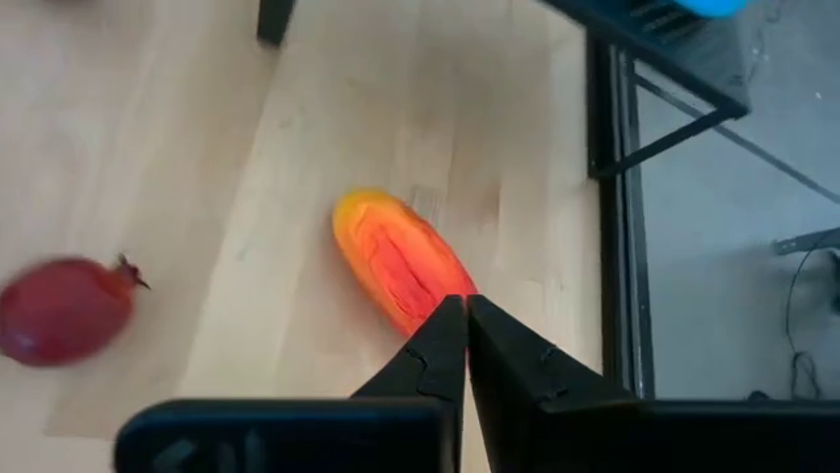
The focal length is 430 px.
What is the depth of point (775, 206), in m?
2.350
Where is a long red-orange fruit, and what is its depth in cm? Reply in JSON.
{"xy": [410, 271], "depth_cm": 23.3}
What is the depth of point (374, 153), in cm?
30.3
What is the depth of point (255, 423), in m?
0.035
